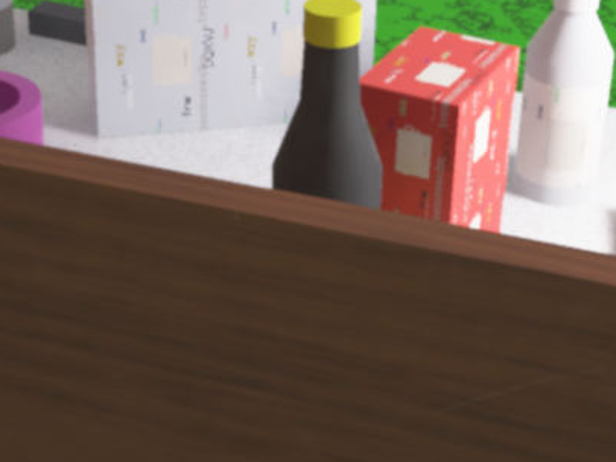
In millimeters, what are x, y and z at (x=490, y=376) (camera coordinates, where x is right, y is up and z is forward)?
(64, -51, 537)

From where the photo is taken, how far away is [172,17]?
1122 mm

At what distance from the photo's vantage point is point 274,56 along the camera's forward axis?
1.157 m

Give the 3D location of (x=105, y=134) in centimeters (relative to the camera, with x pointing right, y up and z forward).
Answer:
(-15.3, 7.3, 115.6)

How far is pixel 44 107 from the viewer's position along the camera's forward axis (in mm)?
1203

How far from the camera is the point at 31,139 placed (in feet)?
3.587

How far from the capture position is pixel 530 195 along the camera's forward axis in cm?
108.7

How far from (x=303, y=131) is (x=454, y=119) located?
95 millimetres

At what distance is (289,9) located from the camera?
114.0cm

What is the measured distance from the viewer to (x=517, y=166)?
1.092 m

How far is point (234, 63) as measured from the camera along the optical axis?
1152 mm

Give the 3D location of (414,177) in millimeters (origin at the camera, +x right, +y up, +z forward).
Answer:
(61, 31, 872)

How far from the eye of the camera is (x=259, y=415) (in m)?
0.581
